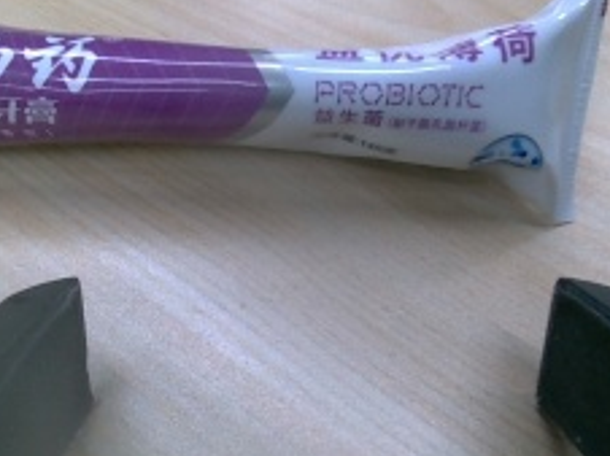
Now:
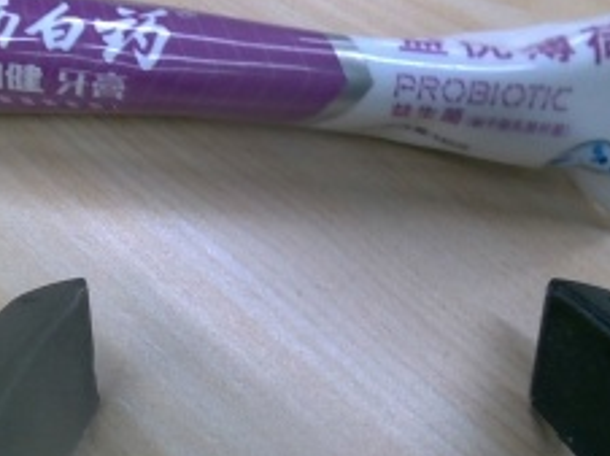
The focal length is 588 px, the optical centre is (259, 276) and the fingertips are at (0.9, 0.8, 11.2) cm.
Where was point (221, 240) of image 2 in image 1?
[162, 259]
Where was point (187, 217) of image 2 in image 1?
[129, 239]
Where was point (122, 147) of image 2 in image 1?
[63, 177]
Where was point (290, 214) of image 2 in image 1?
[230, 230]
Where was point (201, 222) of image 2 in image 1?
[142, 244]
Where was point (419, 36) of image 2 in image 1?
[337, 48]
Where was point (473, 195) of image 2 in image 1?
[408, 200]
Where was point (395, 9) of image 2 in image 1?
[325, 38]
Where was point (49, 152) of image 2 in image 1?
out of view
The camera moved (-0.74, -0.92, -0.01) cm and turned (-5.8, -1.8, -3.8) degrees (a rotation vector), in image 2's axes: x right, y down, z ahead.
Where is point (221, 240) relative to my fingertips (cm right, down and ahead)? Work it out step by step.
Match in image 1: (162, 259)
Lens distortion: small
Without the rotation = (162, 259) rotated by (5.8, 1.8, 3.8) degrees = (183, 193)
Disparity in y = 193 - 240 = -47 px
Pixels from centre = 193 - 276 = -83 px
Depth = (focal length * move down - pixels from centre * move ahead) / disparity = (588 * (-0.92) - (-83) * (-0.01)) / (-47) = (-540.96 - 0.83) / (-47) = -541.79 / (-47) = 11.5 cm
Right of the camera = (x - centre x) * depth / focal length = (221 - 259) * 11.5 / 588 = -0.7 cm
Down from the camera = (y - centre y) * depth / focal length = (240 - 276) * 11.5 / 588 = -0.7 cm
Offset = (right, down, depth) - fingertips = (-0.7, -0.7, 11.5) - (0.9, 0.8, 11.2) = (-1.6, -1.5, 0.3) cm
Between the fingers? maybe
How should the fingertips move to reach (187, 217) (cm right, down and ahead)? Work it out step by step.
Match in image 1: (129, 239)
Lens distortion: small
Without the rotation = (129, 239) rotated by (5.8, 1.8, 3.8) degrees = (152, 171)
Disparity in y = 171 - 217 = -46 px
Pixels from centre = 171 - 276 = -105 px
Depth = (focal length * move down - pixels from centre * move ahead) / disparity = (588 * (-0.92) - (-105) * (-0.01)) / (-46) = (-540.96 - 1.05) / (-46) = -542.01 / (-46) = 11.8 cm
Right of the camera = (x - centre x) * depth / focal length = (187 - 259) * 11.8 / 588 = -1.4 cm
Down from the camera = (y - centre y) * depth / focal length = (217 - 276) * 11.8 / 588 = -1.2 cm
Offset = (right, down, depth) - fingertips = (-1.4, -1.2, 11.8) - (0.9, 0.8, 11.2) = (-2.3, -2.0, 0.6) cm
Between the fingers? maybe
